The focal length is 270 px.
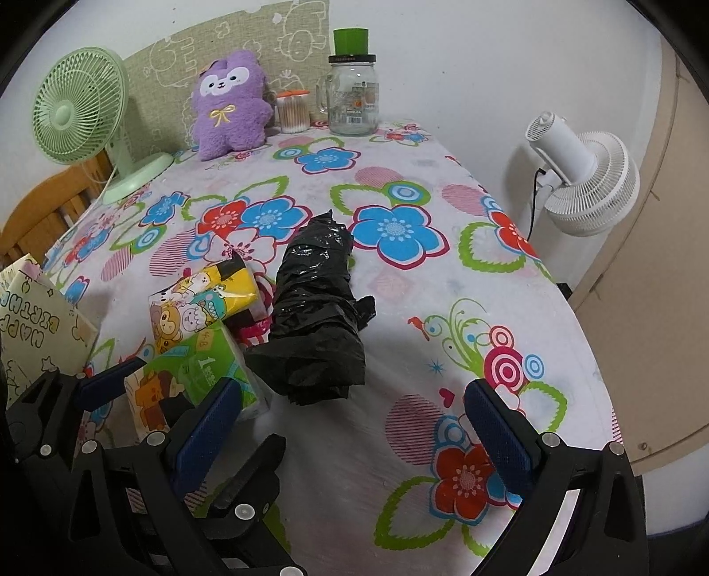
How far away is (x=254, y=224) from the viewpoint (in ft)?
0.739

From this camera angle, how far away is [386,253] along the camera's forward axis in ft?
0.640

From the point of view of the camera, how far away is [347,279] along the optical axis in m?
0.153

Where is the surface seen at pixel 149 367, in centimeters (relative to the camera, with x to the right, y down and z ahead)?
(-10.6, 3.4, 11.2)

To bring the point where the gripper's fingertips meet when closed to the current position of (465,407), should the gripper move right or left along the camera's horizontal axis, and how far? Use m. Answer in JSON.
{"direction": "right", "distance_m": 0.048}

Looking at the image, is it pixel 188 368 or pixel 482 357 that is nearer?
pixel 188 368

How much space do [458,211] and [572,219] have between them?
39.6 cm

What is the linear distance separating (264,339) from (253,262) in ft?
0.226

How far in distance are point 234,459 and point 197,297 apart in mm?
92

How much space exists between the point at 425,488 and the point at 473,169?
0.675 metres

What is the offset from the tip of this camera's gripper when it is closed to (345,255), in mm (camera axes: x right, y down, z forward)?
(-5, -64, 22)

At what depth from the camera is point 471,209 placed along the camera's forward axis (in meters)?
0.234

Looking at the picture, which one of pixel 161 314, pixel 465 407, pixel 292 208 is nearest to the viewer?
pixel 465 407

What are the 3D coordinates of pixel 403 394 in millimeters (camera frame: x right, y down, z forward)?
(26, 46, 131)

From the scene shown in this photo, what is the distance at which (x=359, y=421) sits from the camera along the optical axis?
0.404 feet

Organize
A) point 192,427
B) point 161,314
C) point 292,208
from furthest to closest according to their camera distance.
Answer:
point 292,208
point 161,314
point 192,427

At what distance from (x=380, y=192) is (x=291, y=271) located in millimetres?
154

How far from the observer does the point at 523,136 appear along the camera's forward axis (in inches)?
19.03

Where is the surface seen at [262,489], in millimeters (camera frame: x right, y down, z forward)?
(-34, 71, 83)

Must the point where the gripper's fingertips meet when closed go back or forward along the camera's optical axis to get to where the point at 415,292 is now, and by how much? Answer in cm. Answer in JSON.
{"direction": "forward", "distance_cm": 4.2}

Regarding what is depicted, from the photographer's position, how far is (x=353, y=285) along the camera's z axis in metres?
0.177

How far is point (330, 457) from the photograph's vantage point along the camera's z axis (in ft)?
0.369

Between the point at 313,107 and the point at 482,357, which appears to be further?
the point at 313,107

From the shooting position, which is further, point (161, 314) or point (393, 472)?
point (161, 314)

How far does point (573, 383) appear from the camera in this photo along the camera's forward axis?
4.87 inches

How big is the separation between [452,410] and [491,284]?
97 mm

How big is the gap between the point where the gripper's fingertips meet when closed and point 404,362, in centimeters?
3.0
